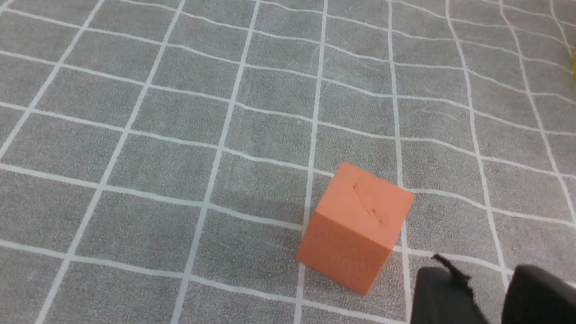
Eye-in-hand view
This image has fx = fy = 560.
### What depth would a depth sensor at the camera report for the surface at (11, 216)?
235 millimetres

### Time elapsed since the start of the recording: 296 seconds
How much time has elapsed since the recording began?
The elapsed time is 296 seconds.

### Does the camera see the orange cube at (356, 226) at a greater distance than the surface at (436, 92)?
no

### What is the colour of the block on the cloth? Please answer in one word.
Orange

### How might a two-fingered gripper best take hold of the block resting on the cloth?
Grasp two opposite sides

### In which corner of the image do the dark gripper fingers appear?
The lower right corner

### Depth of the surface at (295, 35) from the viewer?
387 millimetres

